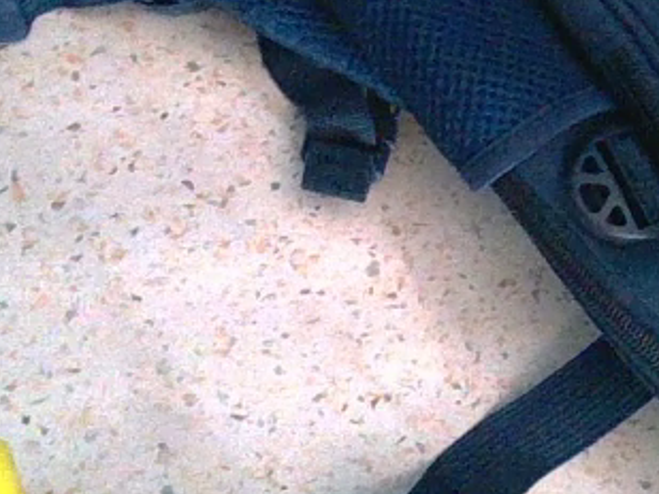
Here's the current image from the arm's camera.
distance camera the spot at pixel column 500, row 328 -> around 25.9 centimeters
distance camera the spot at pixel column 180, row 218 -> around 24.6 centimeters
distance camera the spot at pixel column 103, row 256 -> around 23.9 centimeters
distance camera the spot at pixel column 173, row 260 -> around 24.3 centimeters
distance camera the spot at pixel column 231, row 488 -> around 23.2 centimeters
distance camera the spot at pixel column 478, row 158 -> around 21.3 centimeters
